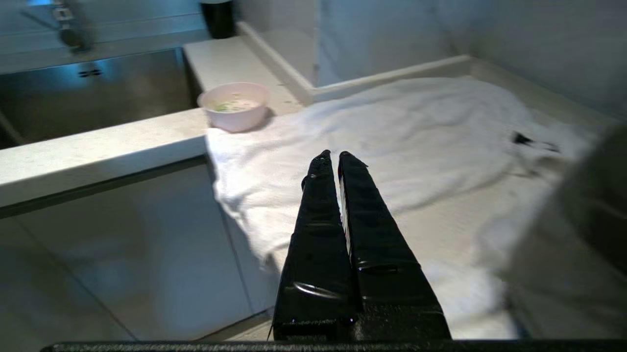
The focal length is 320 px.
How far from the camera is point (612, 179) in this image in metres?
0.179

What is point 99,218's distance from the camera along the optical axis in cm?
56.4

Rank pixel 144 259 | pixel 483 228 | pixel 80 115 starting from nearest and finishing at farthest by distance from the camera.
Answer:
pixel 483 228, pixel 144 259, pixel 80 115

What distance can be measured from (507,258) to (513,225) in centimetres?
6.7

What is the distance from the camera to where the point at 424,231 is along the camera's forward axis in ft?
1.262

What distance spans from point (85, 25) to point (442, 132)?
95.4 cm

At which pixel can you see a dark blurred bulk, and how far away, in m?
(600, 195), 0.181 m

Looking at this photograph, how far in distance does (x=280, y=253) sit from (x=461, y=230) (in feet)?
0.733

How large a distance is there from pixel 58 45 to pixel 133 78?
0.201 meters

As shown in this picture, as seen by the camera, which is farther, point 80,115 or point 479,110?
point 80,115

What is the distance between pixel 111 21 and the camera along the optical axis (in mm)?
864

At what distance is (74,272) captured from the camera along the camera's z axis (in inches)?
24.31

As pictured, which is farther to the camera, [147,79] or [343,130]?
[147,79]

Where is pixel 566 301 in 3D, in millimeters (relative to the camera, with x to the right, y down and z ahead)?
(173, 84, 211)

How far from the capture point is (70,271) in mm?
612

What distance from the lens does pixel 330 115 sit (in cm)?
56.7

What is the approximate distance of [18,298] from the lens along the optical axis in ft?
1.977

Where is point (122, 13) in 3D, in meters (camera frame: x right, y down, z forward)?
(-0.531, -0.463, 0.865)

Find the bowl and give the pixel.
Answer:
(234, 104)
